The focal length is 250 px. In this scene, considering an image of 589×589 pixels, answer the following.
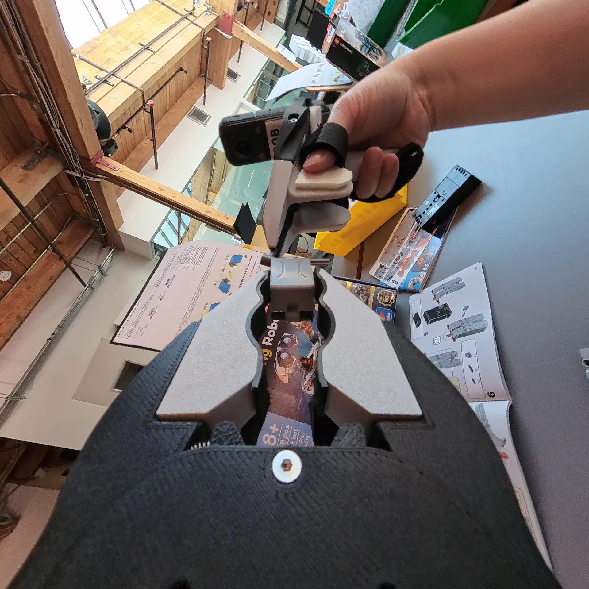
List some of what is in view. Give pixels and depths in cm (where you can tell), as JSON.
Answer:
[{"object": "black battery box", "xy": [446, 197], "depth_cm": 41.9}, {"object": "printed sheet", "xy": [191, 286], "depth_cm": 56.2}, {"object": "open instruction booklet", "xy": [456, 334], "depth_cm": 33.4}, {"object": "grey table", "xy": [525, 255], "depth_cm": 29.4}, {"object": "thin grey axle", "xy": [318, 262]}]

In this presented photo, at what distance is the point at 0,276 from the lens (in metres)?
2.667

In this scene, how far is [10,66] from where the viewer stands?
2.065 meters

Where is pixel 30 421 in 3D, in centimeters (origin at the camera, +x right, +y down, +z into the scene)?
(-346.9, 167.1, 324.8)

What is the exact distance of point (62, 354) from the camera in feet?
11.758

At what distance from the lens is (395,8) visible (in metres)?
1.161

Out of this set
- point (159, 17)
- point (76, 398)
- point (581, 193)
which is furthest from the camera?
point (159, 17)

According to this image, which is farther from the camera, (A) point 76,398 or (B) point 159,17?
(B) point 159,17

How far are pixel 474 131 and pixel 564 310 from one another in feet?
1.255

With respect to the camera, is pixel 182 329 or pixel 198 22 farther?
pixel 198 22

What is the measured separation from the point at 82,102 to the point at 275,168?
3455 mm

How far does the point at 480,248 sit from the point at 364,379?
15.18 inches

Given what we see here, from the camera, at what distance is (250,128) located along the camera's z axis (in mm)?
246

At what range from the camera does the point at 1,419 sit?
3.012 meters

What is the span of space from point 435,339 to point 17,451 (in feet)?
22.390

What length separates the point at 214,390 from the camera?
0.069 m

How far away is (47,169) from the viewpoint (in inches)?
105.04

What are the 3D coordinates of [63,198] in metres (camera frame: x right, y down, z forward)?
(-3.171, -1.327, 3.399)
